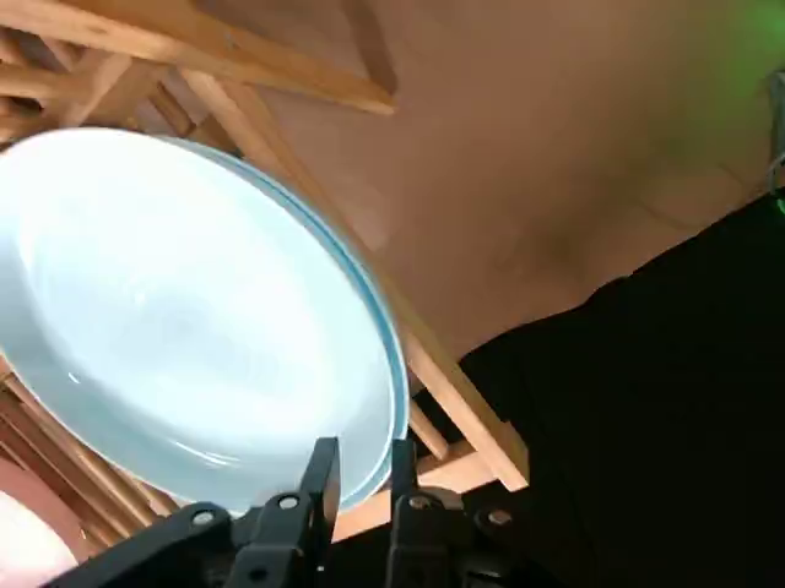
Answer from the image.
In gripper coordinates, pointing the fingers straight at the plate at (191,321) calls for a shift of 3.1 inches to the left and 1.5 inches up.
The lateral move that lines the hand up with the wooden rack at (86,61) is 3.6 inches to the left.
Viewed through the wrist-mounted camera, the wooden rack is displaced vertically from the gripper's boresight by 5.1 inches up.
